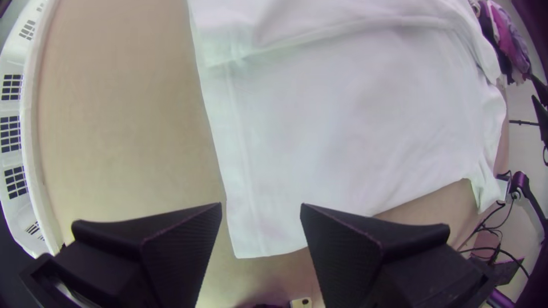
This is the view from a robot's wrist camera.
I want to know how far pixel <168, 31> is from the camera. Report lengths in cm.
13.3 cm
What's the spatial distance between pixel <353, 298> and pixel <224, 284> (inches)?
6.4 in
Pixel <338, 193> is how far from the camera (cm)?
16.7 cm
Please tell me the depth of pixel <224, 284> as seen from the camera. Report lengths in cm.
16.9 cm
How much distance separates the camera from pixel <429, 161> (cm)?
17.7 cm
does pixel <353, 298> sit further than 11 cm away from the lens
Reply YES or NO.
NO
